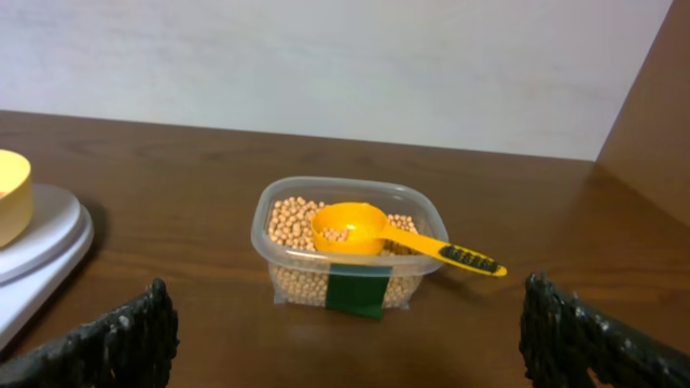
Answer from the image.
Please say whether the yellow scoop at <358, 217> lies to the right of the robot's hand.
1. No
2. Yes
2
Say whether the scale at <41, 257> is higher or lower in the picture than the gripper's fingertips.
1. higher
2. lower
1
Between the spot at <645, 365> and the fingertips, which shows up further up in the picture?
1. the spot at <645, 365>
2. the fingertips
2
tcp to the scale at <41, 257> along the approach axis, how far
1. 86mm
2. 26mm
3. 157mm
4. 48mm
3
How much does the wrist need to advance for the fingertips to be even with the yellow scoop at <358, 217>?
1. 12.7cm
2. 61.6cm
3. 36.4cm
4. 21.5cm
4
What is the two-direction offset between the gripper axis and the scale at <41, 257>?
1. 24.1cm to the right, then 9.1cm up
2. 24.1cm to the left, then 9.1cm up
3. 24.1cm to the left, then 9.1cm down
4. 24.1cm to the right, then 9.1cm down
3
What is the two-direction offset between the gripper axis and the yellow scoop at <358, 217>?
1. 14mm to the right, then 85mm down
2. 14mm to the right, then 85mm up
1
